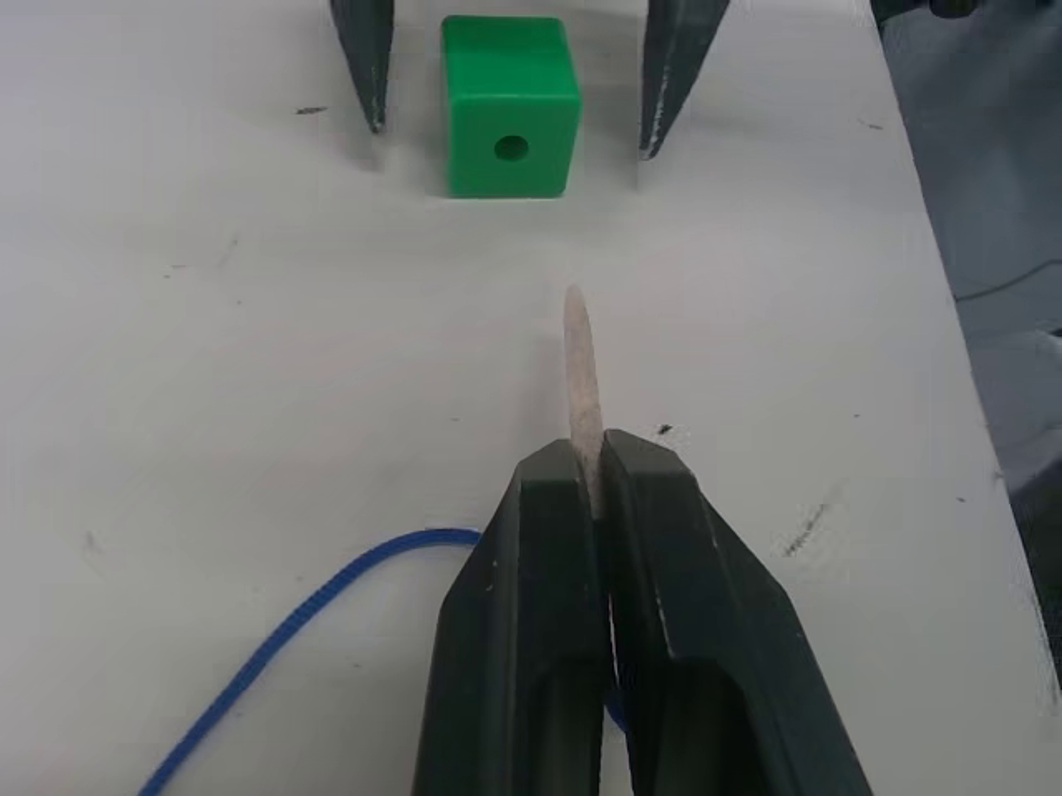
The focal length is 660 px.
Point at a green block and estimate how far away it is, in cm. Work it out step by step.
Position in the image: (515, 103)
Opposite edges: (448, 106), (579, 106)
Size in pixels = 579 - 448 = 131 px
Real size ≈ 2.7 cm
Depth = focal length · real size / size in pixels = 660 · 2.7 / 131 = 13.6 cm
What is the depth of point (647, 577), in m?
0.065
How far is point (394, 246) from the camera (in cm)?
14.4
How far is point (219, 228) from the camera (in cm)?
14.2
